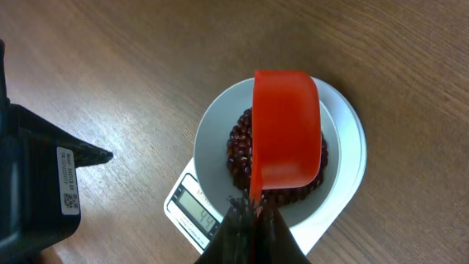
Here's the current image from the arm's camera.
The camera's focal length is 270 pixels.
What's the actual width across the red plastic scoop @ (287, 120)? 30mm.
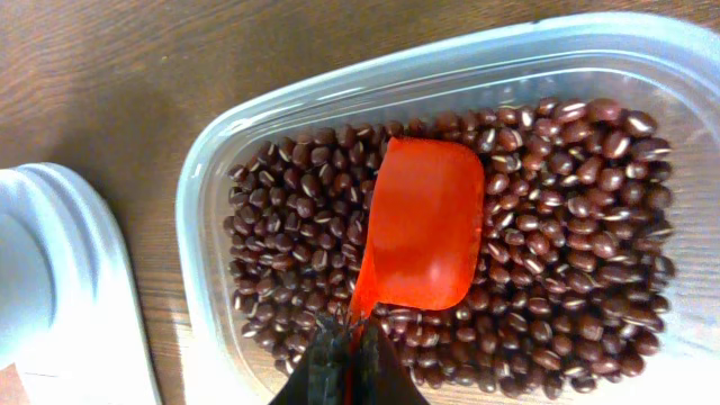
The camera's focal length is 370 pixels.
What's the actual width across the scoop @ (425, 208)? 33mm.
